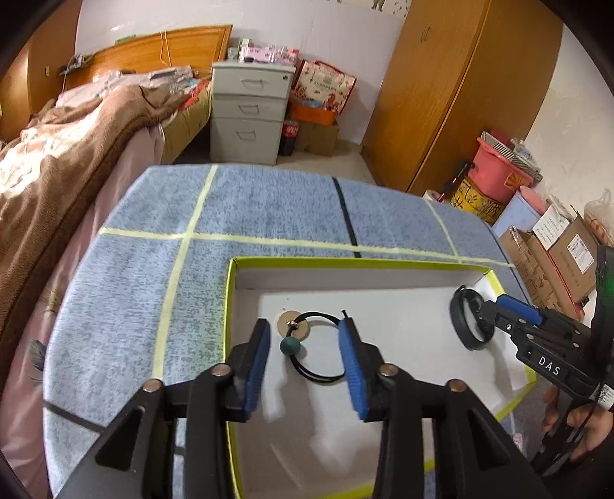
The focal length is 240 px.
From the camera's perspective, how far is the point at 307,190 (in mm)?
265

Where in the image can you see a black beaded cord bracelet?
(315, 347)

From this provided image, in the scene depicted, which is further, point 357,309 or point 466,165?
point 466,165

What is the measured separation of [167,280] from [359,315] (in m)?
0.151

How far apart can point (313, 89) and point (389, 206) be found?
1292 millimetres

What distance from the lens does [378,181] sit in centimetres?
132.3

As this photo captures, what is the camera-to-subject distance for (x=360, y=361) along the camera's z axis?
8.3 centimetres

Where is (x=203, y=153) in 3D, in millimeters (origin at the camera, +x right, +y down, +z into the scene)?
(-576, -638, 1163)

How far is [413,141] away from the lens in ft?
3.032

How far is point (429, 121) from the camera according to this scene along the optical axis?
30.78 inches

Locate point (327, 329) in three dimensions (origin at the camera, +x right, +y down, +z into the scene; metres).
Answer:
(0.017, 0.047, 0.164)

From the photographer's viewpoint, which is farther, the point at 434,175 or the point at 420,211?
the point at 434,175

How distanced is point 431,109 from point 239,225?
3.420 ft

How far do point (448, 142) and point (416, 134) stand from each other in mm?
175

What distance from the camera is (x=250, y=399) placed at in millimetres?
70

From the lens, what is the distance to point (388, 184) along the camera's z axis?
3.903 feet

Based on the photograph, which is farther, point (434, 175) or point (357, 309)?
point (434, 175)

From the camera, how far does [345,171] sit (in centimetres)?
138.9
